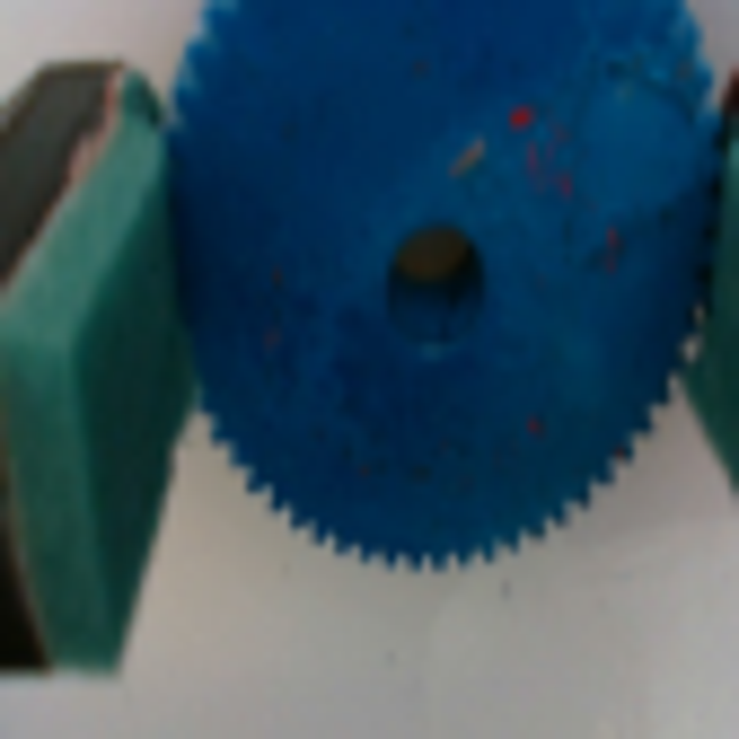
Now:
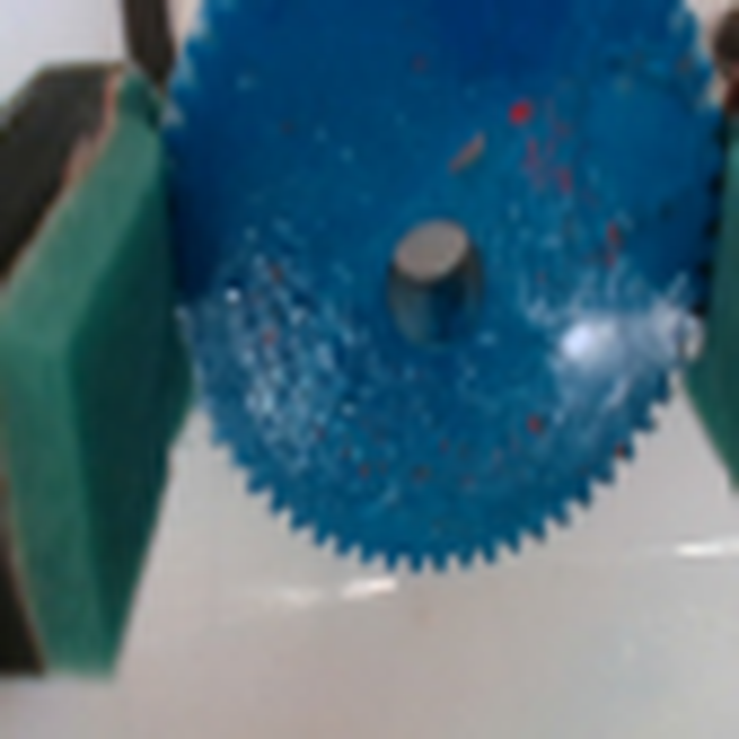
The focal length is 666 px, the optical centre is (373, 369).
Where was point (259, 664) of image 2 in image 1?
out of view
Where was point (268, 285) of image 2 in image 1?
moved
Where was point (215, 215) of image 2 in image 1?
moved
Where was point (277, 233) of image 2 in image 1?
moved
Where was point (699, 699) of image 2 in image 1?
out of view
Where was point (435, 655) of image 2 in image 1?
out of view
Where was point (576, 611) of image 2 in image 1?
out of view
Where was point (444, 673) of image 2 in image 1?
out of view
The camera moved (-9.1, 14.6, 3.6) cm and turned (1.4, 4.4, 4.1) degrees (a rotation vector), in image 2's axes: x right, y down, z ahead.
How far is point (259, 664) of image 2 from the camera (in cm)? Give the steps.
Match in image 1: out of view, so can't triangulate
Estimated depth ≈ 37.4 cm
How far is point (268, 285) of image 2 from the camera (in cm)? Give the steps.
Match in image 1: it moved, so can't triangulate
Estimated depth ≈ 10.8 cm
